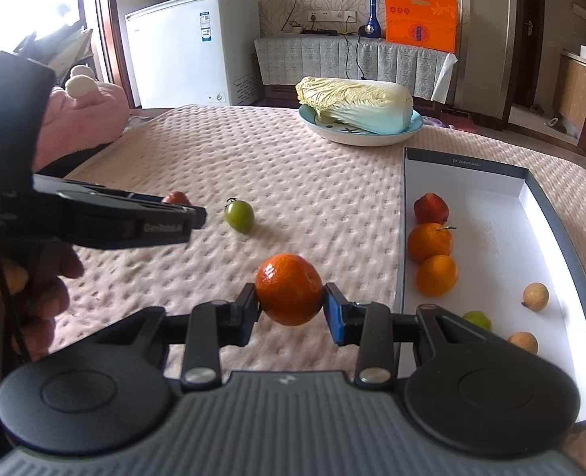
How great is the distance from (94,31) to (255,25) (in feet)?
4.250

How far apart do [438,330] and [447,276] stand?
0.143 metres

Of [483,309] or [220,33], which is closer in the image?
[483,309]

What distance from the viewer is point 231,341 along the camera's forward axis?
0.311 ft

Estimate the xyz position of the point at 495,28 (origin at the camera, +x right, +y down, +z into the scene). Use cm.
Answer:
(133.1, -132.5, 122.3)

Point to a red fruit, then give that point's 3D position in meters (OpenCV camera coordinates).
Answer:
(431,207), at (0.129, -0.027, 0.255)

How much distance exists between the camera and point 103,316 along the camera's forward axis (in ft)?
0.688

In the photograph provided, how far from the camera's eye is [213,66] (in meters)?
1.562

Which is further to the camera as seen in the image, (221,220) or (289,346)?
(221,220)

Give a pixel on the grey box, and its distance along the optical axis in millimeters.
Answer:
[464, 163], 306 millimeters

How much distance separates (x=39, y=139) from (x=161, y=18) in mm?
1658

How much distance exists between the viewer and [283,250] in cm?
26.6

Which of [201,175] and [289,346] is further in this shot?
[201,175]

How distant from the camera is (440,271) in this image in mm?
198

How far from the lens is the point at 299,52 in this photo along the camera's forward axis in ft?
5.064

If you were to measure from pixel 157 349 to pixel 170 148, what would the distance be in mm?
434

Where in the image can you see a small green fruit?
(478, 320)

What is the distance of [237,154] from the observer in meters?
0.413

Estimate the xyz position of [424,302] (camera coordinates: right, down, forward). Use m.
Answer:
(0.100, 0.051, 0.210)

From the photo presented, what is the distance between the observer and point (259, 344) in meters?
0.196
